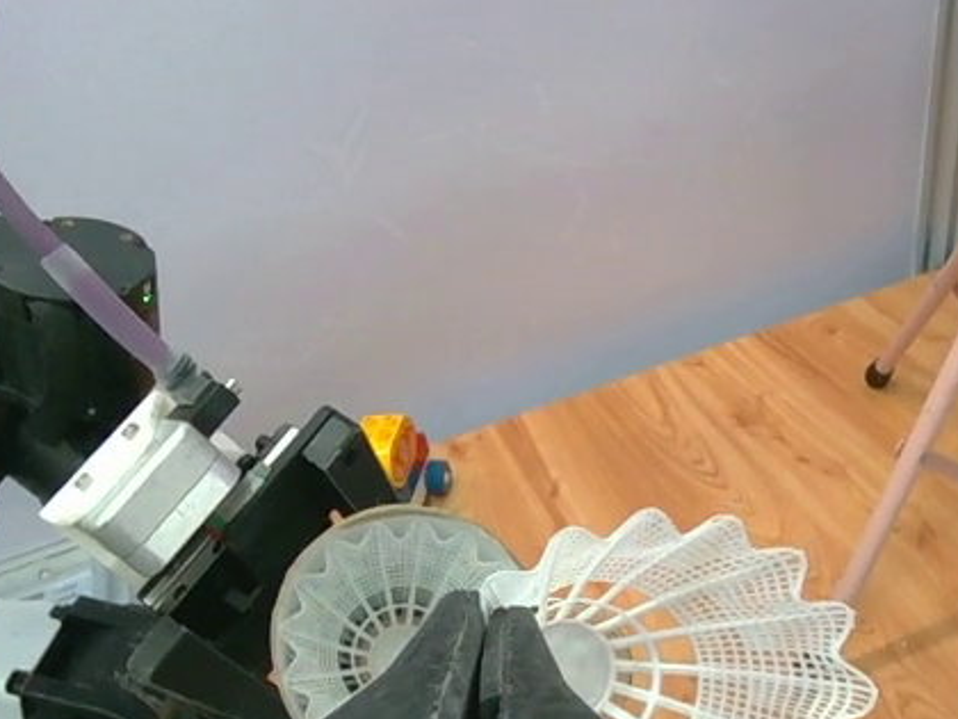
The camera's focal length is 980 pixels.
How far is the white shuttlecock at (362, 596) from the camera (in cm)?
23.3
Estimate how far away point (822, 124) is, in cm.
83.1
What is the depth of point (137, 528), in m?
0.277
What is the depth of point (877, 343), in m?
0.838
